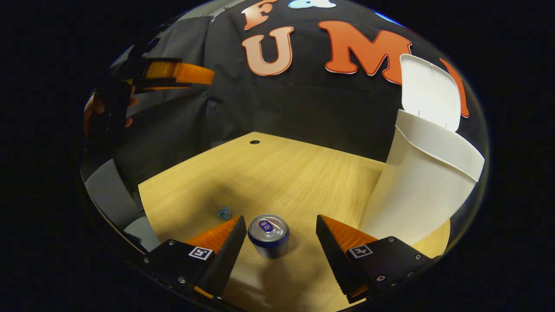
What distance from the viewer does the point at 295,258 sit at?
0.196 meters

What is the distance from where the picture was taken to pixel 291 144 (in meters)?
0.635

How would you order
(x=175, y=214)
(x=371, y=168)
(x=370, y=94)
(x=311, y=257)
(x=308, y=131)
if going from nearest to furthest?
(x=311, y=257) < (x=175, y=214) < (x=370, y=94) < (x=371, y=168) < (x=308, y=131)

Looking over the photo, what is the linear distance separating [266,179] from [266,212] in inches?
5.27

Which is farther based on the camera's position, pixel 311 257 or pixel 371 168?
pixel 371 168

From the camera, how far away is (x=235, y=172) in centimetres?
44.6

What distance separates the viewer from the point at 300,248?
0.718 ft

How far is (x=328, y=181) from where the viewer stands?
400 mm

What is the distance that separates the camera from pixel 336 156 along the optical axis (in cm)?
53.0

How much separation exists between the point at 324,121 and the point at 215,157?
47.9 centimetres

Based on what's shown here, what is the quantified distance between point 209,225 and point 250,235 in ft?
0.560

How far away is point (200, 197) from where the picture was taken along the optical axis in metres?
0.336

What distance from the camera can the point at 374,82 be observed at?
1.032 feet

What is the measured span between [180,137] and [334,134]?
33.73 inches

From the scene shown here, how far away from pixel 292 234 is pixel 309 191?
5.96 inches

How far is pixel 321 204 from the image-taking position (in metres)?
0.323

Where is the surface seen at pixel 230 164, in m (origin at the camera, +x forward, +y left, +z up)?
(0.488, 0.174, -0.021)

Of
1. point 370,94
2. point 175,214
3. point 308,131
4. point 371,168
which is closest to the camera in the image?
point 175,214

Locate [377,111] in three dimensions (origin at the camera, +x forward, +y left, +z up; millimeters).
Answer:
(374, -355, 194)

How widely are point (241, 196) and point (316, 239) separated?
0.739 feet

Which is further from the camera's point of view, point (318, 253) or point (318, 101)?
point (318, 101)

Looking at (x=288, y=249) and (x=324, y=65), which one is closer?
(x=288, y=249)

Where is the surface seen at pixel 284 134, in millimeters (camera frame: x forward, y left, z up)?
(657, -30, 136)
